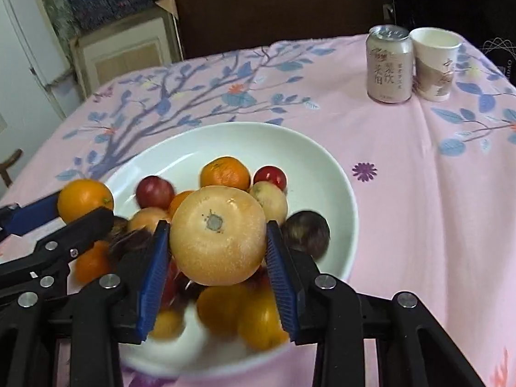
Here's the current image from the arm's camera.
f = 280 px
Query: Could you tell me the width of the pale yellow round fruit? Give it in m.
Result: 0.038 m or so.
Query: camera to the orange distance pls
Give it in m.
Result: It's about 0.160 m away.
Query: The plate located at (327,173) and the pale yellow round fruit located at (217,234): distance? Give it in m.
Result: Around 0.159 m, point to point.
